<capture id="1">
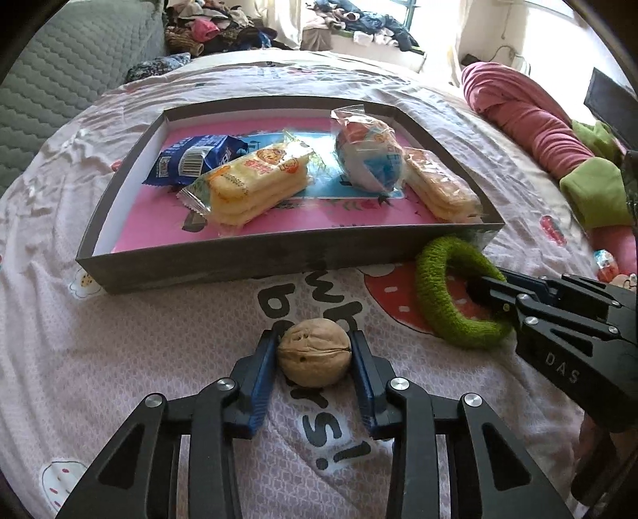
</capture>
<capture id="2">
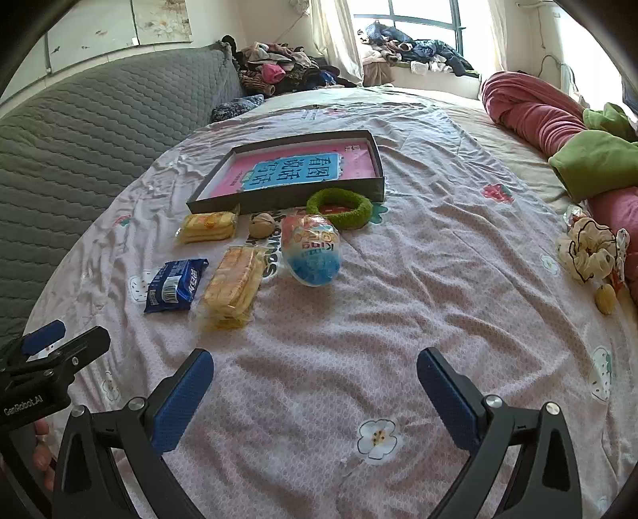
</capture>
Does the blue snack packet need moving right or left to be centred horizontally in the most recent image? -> right
